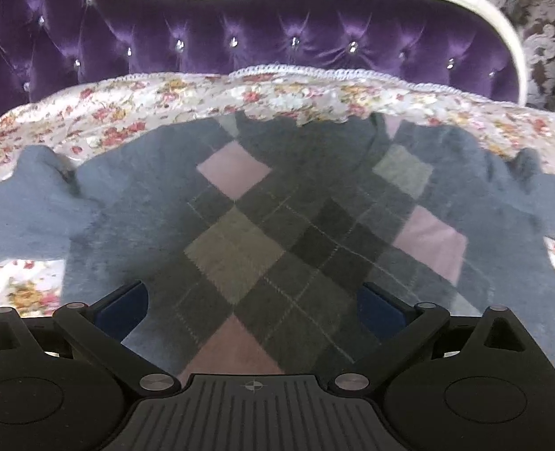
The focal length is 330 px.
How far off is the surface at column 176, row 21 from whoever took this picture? 0.438 metres.
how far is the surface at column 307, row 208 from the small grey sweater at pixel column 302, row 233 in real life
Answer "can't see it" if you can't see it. 0.027 metres.
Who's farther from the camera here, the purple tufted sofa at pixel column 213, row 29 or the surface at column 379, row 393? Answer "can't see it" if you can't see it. The purple tufted sofa at pixel column 213, row 29.
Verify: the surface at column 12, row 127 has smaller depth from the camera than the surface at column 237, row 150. No.
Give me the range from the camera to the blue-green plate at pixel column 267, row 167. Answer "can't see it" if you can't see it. can't see it
